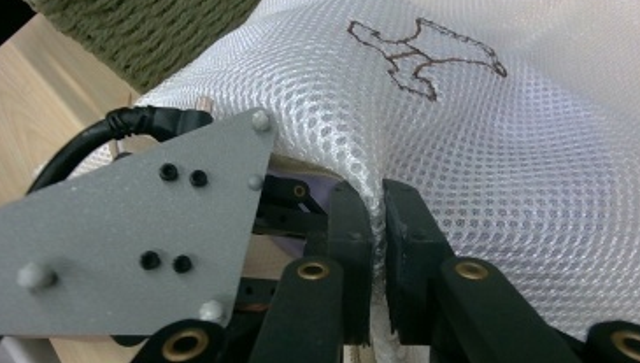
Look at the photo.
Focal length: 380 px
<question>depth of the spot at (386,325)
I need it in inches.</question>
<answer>3.6</answer>
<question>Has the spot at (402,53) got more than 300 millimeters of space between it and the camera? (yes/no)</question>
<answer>no</answer>
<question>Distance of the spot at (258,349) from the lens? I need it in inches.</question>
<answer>2.1</answer>
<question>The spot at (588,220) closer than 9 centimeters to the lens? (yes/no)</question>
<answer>no</answer>
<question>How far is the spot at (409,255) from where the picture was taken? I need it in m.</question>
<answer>0.075</answer>
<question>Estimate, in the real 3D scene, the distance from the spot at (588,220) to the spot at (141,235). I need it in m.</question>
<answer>0.146</answer>
